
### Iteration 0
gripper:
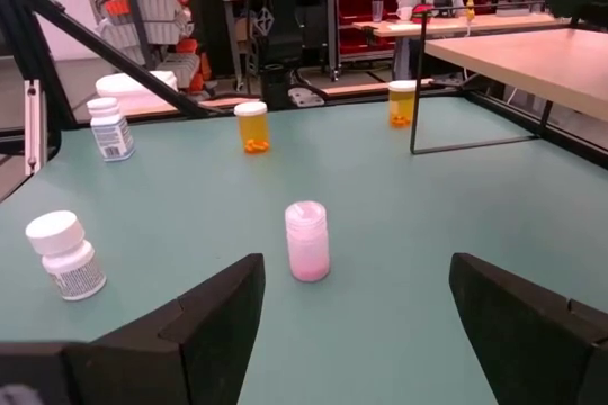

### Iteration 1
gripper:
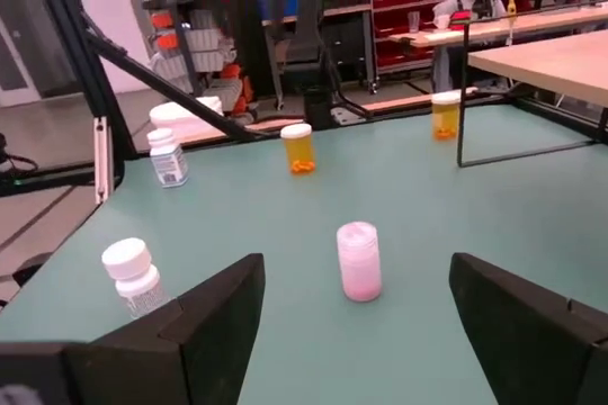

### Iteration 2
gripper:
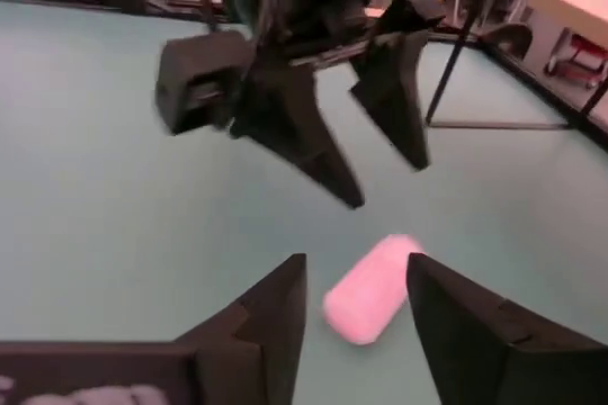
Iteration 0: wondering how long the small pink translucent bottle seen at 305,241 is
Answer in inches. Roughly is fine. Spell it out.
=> Three inches
